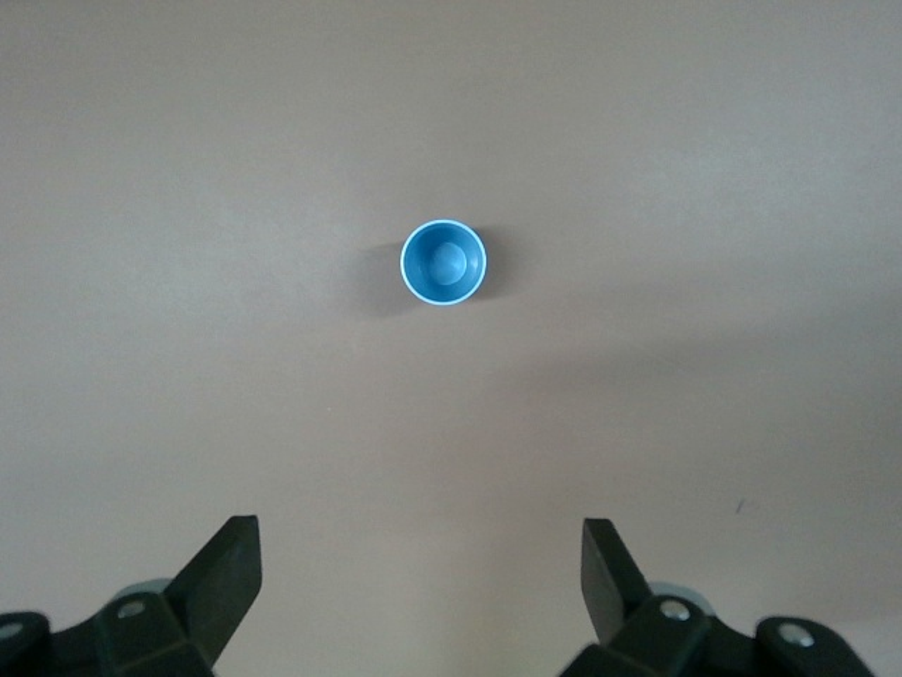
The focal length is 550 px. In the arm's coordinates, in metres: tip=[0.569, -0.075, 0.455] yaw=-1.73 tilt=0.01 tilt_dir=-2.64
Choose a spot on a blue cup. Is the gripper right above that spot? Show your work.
Blue cup: at (443, 254)
Going straight down, the gripper lands at: (443, 360)
Gap right in the image ~ 0.002 m
Gap up in the image ~ 0.116 m
Image right, in the arm's axes = (cos(yaw), sin(yaw)) = (cos(-1.73), sin(-1.73)) = (-0.159, -0.987)
Image up, in the arm's axes = (-sin(yaw), cos(yaw)) = (0.987, -0.159)
Move = gap right * image right + gap up * image up = 0.002 * (-0.159, -0.987) + 0.116 * (0.987, -0.159) = (0.114, -0.020) m
Target = tip + move = (0.569, -0.075) + (0.114, -0.020) = (0.683, -0.095) m
Distance to move = sqrt(0.114**2 + (-0.020)**2) = 0.116 m
Lined up (within 0.02 m)? 0.116 >= 0.02, so no
